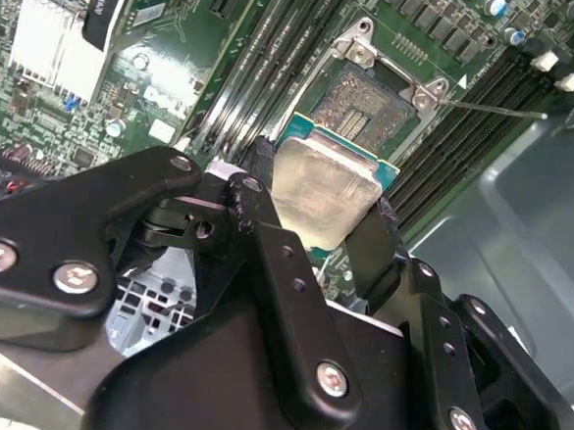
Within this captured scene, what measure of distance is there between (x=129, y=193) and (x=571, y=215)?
0.664 ft

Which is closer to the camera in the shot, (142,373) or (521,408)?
(142,373)

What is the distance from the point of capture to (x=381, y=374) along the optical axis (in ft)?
0.256

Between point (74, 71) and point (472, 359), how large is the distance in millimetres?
231

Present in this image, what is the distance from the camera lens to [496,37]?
0.205 metres

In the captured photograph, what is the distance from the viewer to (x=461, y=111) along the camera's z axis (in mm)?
226

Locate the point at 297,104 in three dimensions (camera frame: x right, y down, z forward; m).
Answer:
(0.006, -0.065, 0.227)

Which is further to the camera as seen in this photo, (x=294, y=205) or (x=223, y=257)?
(x=294, y=205)

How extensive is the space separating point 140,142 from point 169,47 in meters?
0.063

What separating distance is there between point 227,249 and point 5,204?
0.178 ft

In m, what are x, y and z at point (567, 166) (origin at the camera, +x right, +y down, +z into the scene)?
(0.149, -0.026, 0.203)

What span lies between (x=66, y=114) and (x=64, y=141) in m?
0.019

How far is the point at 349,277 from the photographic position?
0.995ft

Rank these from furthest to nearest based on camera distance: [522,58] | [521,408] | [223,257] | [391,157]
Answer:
[391,157]
[522,58]
[223,257]
[521,408]

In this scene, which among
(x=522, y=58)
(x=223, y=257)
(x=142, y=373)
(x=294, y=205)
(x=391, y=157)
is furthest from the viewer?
(x=391, y=157)

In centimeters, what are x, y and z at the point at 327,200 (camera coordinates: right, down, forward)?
(1.5, -0.6, 14.7)

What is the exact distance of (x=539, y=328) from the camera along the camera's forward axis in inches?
6.82

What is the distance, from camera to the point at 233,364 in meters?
0.064

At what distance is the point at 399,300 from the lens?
0.358 feet

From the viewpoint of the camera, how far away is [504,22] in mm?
201

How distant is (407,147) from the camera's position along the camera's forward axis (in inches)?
9.50

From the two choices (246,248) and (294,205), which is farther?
(294,205)

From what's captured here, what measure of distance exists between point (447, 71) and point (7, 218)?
0.721 ft
